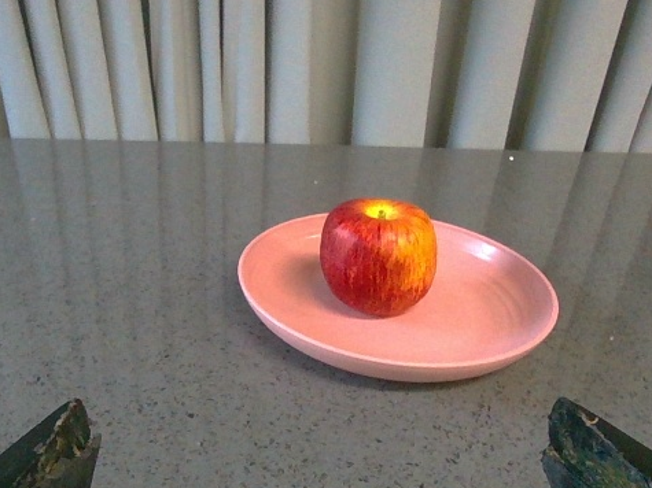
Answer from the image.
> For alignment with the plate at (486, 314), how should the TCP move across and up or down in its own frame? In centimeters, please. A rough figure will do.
Right 13 centimeters, then down 11 centimeters.
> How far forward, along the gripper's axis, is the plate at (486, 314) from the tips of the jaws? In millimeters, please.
212 millimeters.
